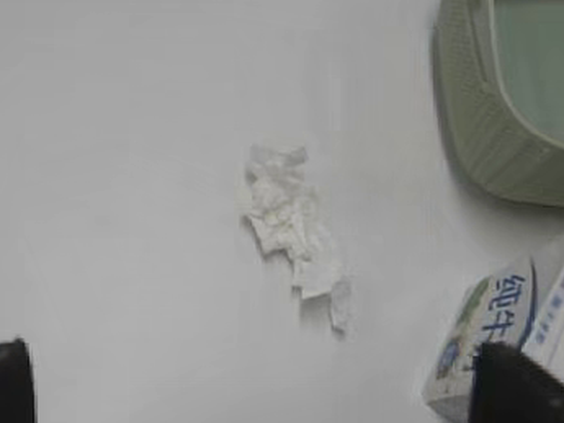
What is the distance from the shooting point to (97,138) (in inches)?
16.08

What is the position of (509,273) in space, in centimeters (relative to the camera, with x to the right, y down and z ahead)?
(9.9, 2.7, 35.8)

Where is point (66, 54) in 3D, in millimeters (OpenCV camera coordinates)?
(-116, -84, 422)

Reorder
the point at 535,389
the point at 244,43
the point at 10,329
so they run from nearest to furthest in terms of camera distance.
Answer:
the point at 535,389
the point at 10,329
the point at 244,43

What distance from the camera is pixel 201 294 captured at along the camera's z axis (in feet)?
1.274

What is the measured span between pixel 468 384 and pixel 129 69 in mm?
232

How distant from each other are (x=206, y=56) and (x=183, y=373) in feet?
0.560

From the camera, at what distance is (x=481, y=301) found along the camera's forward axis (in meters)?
0.373

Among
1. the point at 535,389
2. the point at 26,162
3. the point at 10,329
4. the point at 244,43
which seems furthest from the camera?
the point at 244,43

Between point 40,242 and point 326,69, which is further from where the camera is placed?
point 326,69

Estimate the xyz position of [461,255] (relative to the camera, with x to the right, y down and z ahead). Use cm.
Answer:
(9.1, 2.2, 41.4)

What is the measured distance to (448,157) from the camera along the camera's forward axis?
1.416 feet

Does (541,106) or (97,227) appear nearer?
(97,227)

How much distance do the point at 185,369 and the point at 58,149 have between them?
0.130m

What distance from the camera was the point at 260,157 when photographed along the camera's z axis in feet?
1.257

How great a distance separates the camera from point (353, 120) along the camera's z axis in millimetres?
432

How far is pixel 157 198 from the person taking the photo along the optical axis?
0.401 m

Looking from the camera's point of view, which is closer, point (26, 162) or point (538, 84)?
point (26, 162)

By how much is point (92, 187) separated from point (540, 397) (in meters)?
0.326

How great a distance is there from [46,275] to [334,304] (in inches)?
5.43

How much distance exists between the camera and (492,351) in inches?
4.53

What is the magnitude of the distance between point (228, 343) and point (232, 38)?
169 mm

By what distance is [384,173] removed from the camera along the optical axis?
1.389 feet
